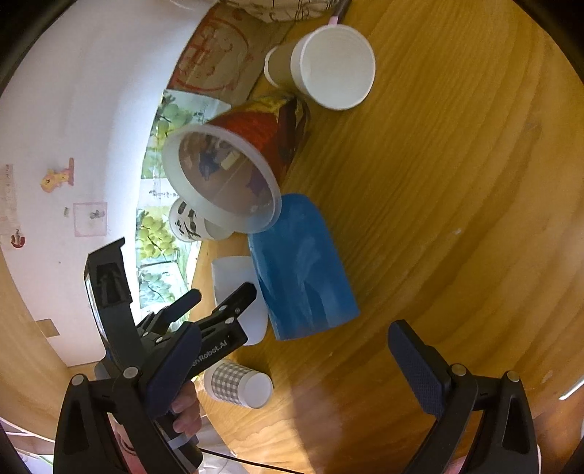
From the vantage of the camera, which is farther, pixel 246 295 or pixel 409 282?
pixel 246 295

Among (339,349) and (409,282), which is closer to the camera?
(409,282)

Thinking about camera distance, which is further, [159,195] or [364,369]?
[159,195]

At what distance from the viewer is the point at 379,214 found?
15.3 centimetres

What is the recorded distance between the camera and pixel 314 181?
0.189 metres

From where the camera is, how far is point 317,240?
0.496 feet

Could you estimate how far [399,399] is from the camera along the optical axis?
149mm

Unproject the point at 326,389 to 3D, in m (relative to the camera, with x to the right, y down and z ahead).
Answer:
(0.033, 0.141, 0.204)

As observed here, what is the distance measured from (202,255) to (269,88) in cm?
27.8

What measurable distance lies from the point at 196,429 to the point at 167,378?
0.141 m

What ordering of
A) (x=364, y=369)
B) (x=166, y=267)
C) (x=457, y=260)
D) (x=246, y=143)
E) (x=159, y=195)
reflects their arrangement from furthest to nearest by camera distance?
(x=166, y=267) > (x=159, y=195) > (x=364, y=369) > (x=457, y=260) > (x=246, y=143)

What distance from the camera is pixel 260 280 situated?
0.166 metres

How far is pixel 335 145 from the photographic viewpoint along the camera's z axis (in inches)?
6.70

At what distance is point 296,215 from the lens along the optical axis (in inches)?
6.03

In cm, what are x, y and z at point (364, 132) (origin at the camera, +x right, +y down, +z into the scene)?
(5.4, -9.6, 15.0)

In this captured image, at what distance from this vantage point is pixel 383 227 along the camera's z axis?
153 millimetres

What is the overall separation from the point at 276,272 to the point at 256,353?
18.1 cm

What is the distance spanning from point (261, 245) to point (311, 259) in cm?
3.8

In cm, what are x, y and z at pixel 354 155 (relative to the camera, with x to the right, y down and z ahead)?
(4.7, -7.8, 16.0)

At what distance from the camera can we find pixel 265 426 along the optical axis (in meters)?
0.303

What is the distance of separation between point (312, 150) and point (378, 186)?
0.072 m

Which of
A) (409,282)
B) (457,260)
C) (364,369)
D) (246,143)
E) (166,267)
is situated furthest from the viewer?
(166,267)

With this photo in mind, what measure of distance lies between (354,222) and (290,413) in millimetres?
260
